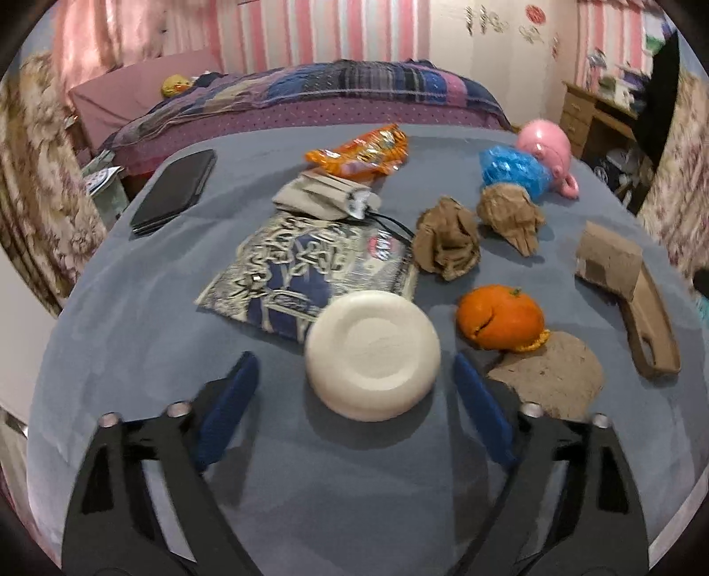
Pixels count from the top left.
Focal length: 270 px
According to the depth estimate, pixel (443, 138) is 30.0 cm from the camera.
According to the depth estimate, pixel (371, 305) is 11.6 cm from the camera.
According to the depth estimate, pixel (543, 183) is 18.9 cm from the camera.
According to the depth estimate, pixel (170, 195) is 23.4 cm from the camera.
